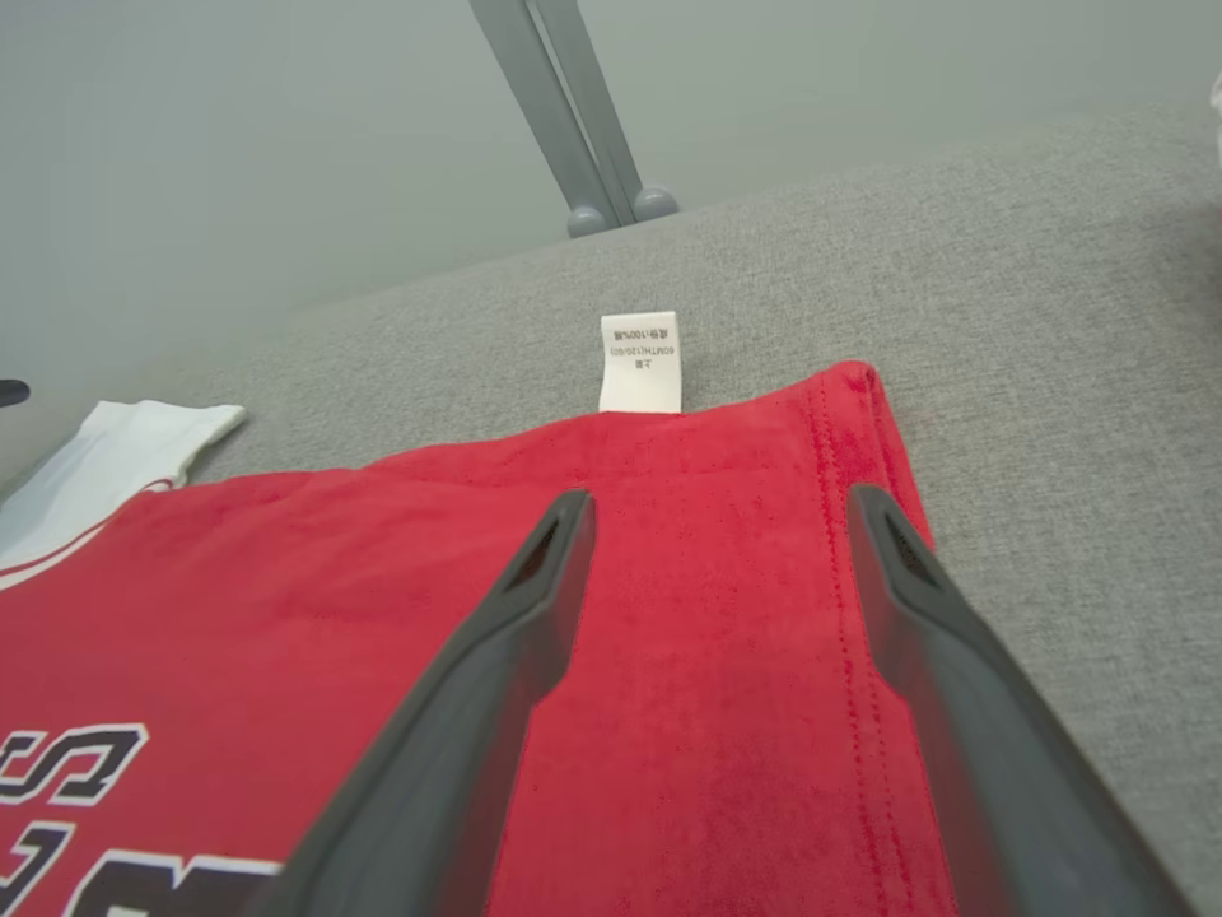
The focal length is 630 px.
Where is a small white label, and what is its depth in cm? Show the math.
Position in the image: (639, 359)
Endpoints: (639, 313), (639, 412)
Span in the image = 412 - 313 = 99 px
Physical span ≈ 3.0 cm
Depth = focal length * physical span / span in the image = 630 * 3.0 / 99 = 19.1 cm
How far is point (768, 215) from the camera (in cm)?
27.4
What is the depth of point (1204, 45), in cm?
46.9
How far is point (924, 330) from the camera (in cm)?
19.6
